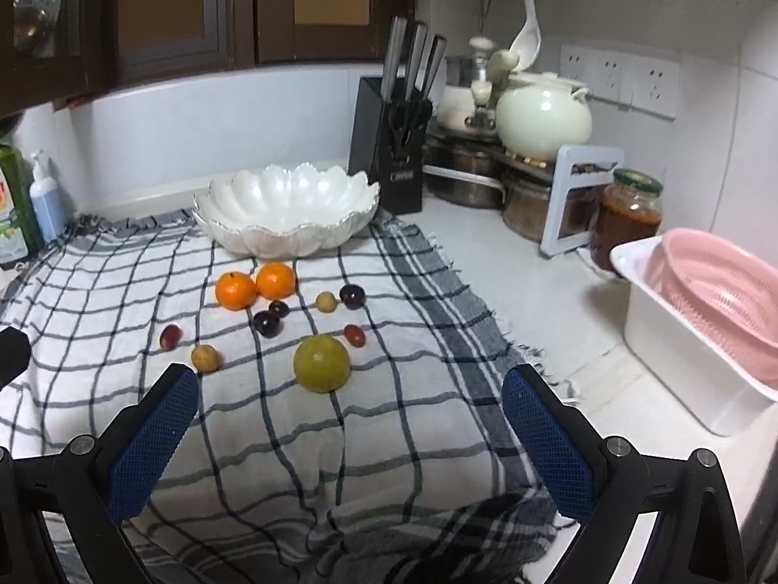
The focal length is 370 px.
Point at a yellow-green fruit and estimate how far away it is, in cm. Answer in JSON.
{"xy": [323, 369], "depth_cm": 29.2}
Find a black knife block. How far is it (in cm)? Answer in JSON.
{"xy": [397, 173], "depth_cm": 61.4}
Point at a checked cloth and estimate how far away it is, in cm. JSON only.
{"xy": [393, 492], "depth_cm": 21.7}
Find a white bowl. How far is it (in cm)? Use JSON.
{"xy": [270, 214], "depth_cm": 63.5}
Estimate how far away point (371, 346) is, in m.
0.357
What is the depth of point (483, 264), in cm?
49.9
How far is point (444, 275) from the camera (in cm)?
46.2
